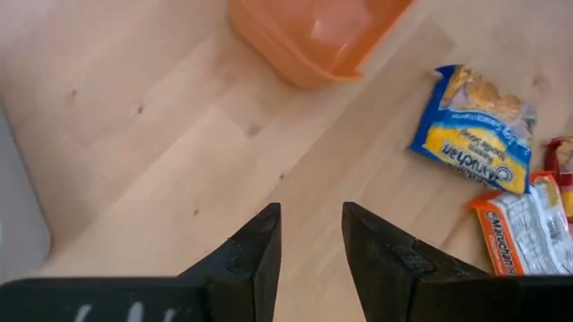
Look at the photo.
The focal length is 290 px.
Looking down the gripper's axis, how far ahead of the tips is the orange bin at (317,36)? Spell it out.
Twenty-two centimetres.

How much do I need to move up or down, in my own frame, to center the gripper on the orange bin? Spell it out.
Up eight centimetres.

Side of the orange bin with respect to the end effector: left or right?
Right.

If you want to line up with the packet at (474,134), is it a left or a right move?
Right.

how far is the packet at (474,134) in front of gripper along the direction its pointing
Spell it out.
Twenty centimetres.

